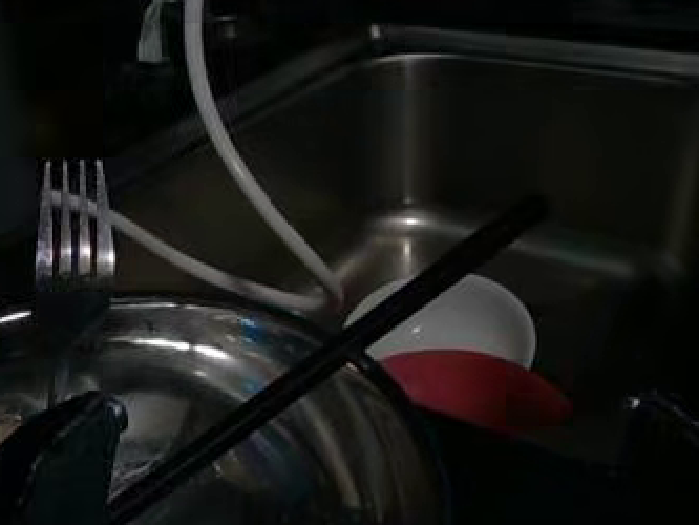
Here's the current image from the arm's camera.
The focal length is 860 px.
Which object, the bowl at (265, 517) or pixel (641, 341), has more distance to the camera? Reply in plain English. pixel (641, 341)
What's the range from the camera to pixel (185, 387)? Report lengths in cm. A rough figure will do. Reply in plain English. About 24cm from the camera.
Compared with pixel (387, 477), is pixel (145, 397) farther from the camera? Yes.
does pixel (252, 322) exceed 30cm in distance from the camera No.
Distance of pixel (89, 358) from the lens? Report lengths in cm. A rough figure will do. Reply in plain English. About 24cm from the camera.
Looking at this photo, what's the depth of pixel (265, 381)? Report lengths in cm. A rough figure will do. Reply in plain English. I'd estimate 24cm.
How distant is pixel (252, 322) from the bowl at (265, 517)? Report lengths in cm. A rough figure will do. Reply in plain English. The distance is about 6cm.
